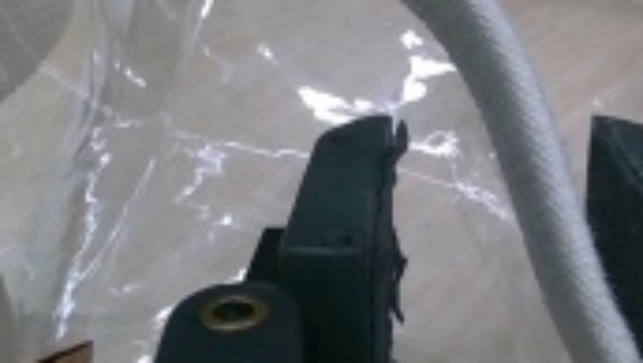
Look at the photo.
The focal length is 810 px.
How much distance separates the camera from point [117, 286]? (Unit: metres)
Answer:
Depth: 0.269 m.
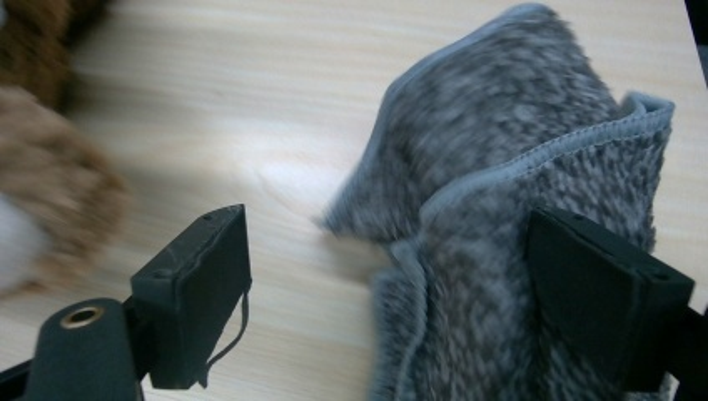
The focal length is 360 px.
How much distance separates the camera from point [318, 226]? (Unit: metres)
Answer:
Depth: 0.162 m.
